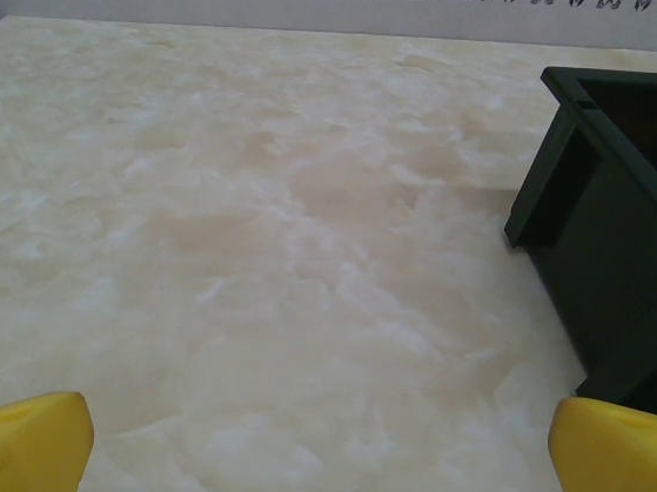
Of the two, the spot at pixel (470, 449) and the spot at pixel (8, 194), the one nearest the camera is the spot at pixel (470, 449).
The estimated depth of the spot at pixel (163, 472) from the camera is 14.9 cm.
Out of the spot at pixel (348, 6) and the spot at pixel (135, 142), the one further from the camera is the spot at pixel (348, 6).
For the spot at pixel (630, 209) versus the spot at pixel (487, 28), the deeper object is the spot at pixel (487, 28).
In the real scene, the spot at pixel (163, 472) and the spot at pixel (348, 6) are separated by 39.5 cm, point to point.
